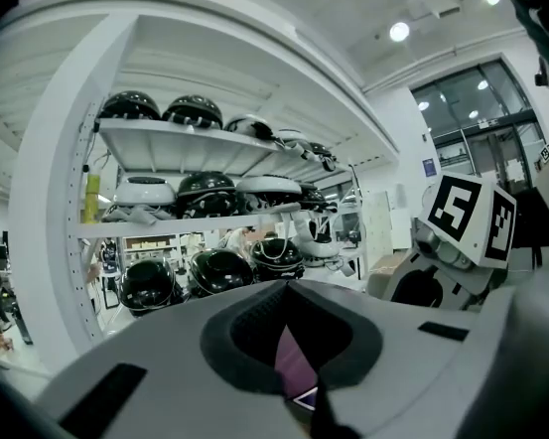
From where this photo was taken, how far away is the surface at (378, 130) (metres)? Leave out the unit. 2.205
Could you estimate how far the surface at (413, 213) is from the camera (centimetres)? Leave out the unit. 296.1
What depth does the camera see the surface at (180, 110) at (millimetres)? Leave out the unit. 497
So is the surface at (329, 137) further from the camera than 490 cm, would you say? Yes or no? no
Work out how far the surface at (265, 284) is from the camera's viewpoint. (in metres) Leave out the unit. 0.105
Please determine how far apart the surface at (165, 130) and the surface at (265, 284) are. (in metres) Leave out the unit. 0.722
